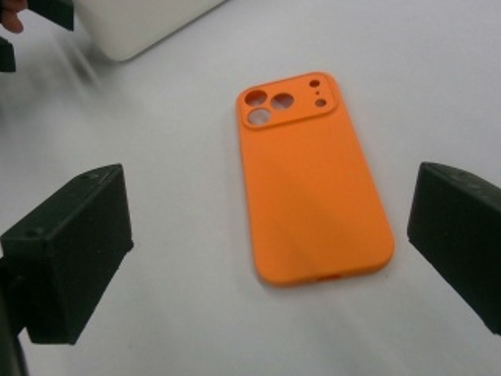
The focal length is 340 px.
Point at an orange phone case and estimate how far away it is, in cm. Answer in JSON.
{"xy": [320, 231], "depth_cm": 18.2}
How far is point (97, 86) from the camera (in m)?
0.320
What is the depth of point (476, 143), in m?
0.199
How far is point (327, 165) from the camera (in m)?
0.202
